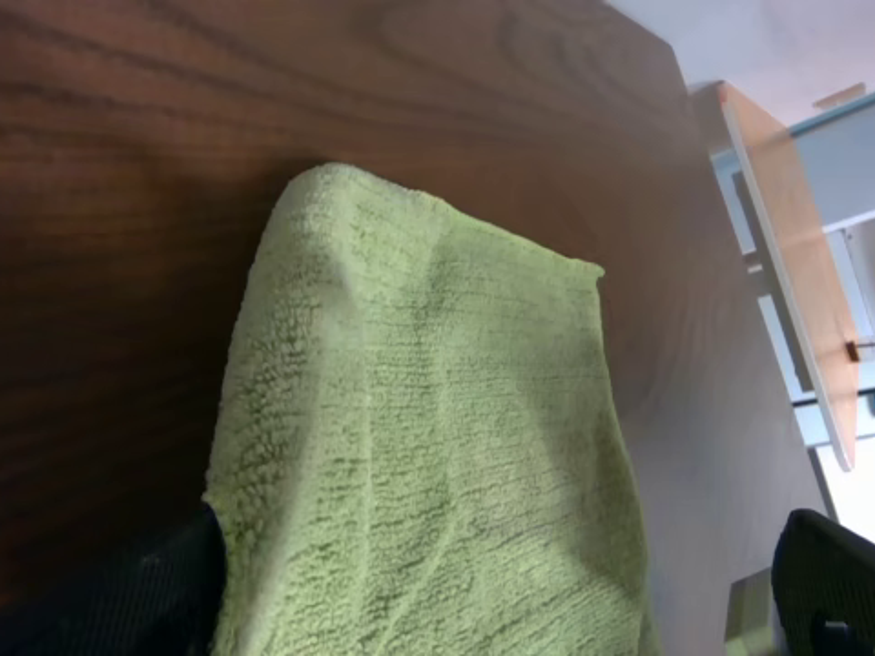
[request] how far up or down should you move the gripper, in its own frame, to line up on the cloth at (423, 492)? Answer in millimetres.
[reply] 67 millimetres down
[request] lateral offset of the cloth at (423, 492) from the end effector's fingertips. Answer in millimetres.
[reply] 25 millimetres to the left
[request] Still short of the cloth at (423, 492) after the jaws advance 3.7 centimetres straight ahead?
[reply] Yes
